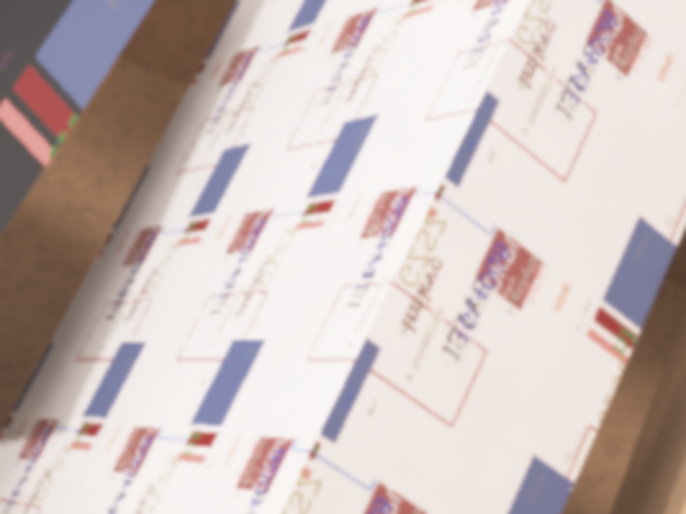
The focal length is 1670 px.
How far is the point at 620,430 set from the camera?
0.552m

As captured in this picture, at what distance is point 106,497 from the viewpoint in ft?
1.223

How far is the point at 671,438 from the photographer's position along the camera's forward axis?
43.9 centimetres

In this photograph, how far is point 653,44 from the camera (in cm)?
36.6

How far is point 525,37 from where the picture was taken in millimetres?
347

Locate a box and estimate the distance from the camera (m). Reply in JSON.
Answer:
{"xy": [368, 319], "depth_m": 0.325}

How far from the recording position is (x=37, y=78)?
402 mm
